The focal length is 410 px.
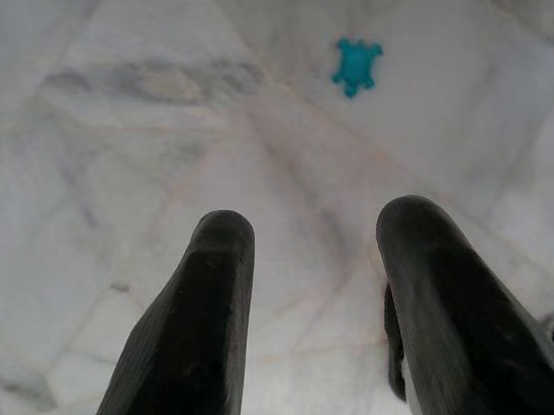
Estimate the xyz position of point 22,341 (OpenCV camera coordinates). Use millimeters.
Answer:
(-447, 236, 737)

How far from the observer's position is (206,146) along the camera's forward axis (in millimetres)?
708

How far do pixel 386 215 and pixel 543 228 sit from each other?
648 mm

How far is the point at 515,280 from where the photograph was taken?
62.7cm

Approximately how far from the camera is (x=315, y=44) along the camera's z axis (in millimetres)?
692

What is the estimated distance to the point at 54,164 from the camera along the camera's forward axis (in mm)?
751

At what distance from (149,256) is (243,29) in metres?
0.423

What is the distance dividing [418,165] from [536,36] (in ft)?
0.929

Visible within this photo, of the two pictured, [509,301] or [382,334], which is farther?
[382,334]

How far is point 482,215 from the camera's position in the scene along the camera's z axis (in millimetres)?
639

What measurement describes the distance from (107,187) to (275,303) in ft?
1.162

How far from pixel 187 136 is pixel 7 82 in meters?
0.410

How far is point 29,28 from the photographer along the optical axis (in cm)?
84.3

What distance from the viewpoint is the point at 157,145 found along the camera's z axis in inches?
28.39

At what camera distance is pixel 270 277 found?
0.679m

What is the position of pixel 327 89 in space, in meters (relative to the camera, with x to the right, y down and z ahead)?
(0.083, -0.197, 0.684)

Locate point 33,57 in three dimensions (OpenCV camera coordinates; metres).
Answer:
(-0.479, -0.297, 0.823)

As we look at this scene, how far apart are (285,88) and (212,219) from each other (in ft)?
2.060

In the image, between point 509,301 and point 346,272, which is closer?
point 509,301

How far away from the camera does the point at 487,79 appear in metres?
0.651
